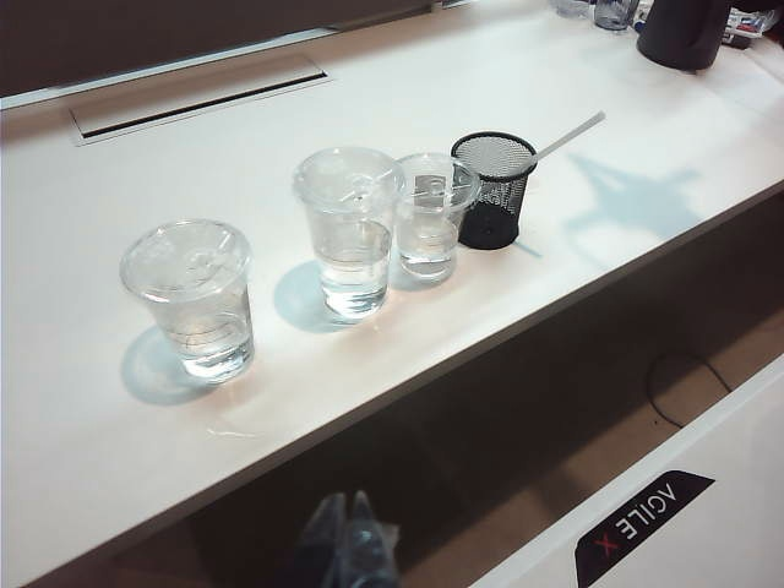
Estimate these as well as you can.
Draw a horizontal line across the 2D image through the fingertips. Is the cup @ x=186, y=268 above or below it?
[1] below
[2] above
[2] above
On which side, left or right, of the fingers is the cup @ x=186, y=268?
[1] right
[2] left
[2] left
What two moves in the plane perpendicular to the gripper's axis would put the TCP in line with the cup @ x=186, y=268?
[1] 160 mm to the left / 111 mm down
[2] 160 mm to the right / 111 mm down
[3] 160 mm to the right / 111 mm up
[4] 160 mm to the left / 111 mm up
[1] 160 mm to the left / 111 mm down
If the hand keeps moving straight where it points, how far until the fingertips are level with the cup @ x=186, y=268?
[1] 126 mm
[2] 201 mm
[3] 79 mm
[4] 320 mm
[4] 320 mm
